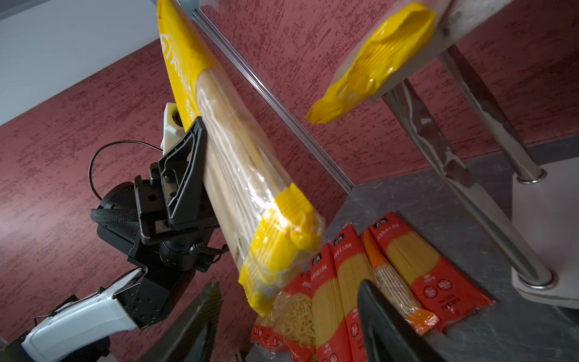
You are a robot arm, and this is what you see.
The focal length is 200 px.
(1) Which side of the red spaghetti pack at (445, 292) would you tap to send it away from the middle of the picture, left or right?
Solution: left
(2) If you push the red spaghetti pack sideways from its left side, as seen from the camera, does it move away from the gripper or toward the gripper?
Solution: away from the gripper
